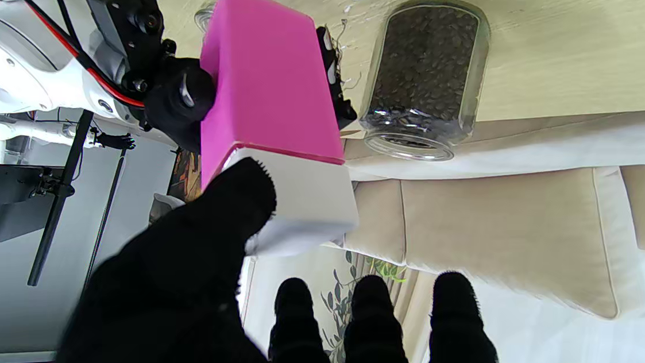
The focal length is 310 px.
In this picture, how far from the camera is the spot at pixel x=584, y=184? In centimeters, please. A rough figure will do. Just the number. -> 48
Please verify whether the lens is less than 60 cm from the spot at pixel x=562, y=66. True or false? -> True.
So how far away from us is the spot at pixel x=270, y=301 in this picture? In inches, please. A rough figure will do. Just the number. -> 45
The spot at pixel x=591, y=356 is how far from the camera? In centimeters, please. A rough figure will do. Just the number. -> 41
